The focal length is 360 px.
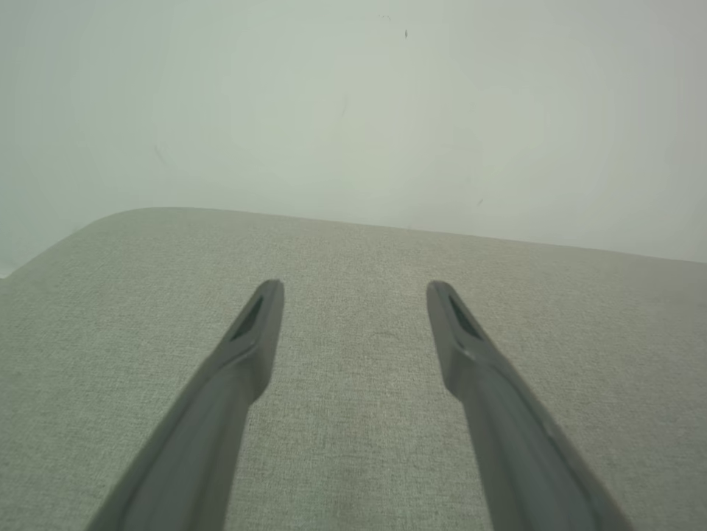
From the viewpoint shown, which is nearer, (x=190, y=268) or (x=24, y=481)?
(x=24, y=481)

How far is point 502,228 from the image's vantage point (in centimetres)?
68.8

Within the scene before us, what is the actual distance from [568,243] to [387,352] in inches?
23.58

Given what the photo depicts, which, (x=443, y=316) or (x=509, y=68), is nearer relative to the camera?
(x=443, y=316)

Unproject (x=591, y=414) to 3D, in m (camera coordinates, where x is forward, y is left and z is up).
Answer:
(0.243, -0.159, -0.099)

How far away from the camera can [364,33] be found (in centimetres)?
52.7

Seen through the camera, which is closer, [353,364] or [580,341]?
[353,364]

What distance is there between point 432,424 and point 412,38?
540 millimetres

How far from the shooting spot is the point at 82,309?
0.28 m

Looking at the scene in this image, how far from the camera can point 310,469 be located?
19.6 cm

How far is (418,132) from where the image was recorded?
23.57 inches

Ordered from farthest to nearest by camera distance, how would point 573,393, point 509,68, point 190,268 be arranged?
point 509,68
point 190,268
point 573,393

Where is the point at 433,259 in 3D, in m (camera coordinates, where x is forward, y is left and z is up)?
(0.398, -0.087, 0.006)

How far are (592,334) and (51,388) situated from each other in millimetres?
410

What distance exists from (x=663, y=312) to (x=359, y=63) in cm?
50.6

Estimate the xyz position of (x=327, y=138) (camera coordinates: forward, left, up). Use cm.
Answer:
(60.0, 4.6, 21.5)

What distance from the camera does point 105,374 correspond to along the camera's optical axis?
22.9 centimetres

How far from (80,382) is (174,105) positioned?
0.50 meters

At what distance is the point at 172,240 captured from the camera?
1.274 feet

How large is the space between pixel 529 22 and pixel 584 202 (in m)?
0.33

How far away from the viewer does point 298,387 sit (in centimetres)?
23.5

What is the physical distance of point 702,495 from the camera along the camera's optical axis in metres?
0.21

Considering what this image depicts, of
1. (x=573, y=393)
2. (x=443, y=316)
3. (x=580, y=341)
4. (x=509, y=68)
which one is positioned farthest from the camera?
(x=509, y=68)
